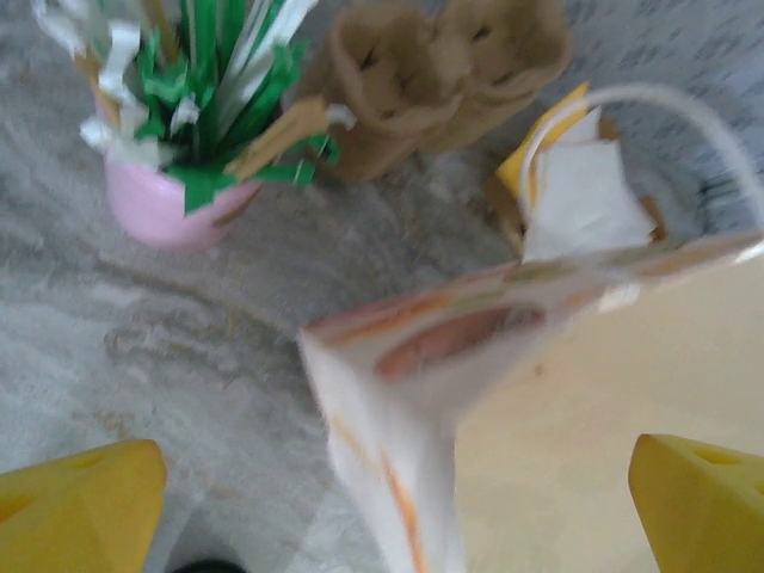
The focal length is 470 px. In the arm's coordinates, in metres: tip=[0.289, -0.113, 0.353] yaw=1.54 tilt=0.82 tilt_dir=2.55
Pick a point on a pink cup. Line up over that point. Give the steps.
Pink cup: pixel (145, 197)
Going straight down, the gripper lands at: (190, 411)
Error right in the image ≈ -0.050 m
Error up in the image ≈ 0.131 m
Image right, in the arm's axes = (cos(yaw), sin(yaw)) = (cos(1.54), sin(1.54)) = (0.031, 1.000)
Image up, in the arm's axes = (-sin(yaw), cos(yaw)) = (-1.000, 0.031)
Move = error right · image right + error up · image up = -0.050 · (0.031, 1.000) + 0.131 · (-1.000, 0.031) = (-0.133, -0.046) m
Target = tip + move = (0.289, -0.113) + (-0.133, -0.046) = (0.156, -0.159) m
Distance to move = √((-0.133)² + (-0.046)²) = 0.141 m
Lined up to begin with (within 0.02 m)? 0.141 ≥ 0.02, so no
